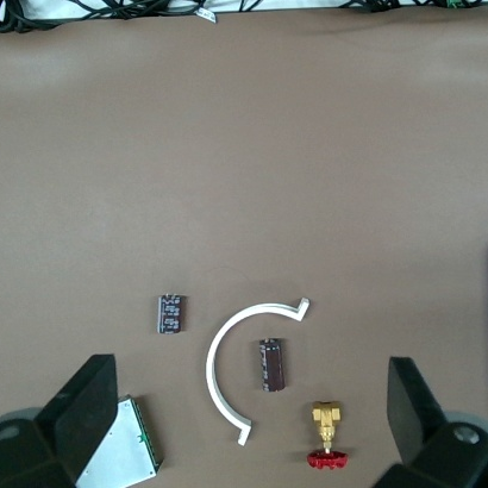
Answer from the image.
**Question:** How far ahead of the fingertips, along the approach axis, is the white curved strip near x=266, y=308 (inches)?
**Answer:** 16.7

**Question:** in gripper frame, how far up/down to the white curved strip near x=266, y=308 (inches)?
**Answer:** down by 4.2

